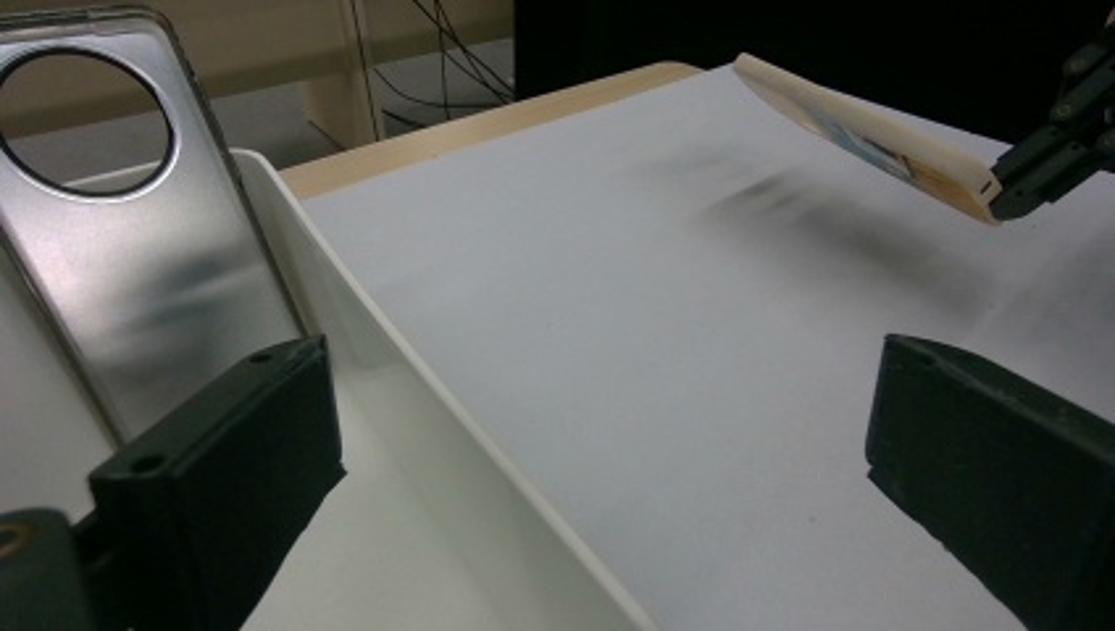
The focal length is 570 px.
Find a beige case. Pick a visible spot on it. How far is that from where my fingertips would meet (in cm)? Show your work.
Where the fingertips would meet: pixel (605, 353), depth ≈ 11.4 cm
Beige case: pixel (932, 164), depth ≈ 27.8 cm
Forward = object depth − fingertip depth = 27.8 − 11.4 = 16.4 cm
Right of the fingertips ≈ 17.5 cm
Down from the fingertips ≈ -8.2 cm
Total distance = √(forward² + right² + down²) = √(16.4² + 17.5² + (-8.2)²) = 25.3 cm
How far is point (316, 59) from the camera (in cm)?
150.1
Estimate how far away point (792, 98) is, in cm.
32.6
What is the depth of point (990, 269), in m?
0.35
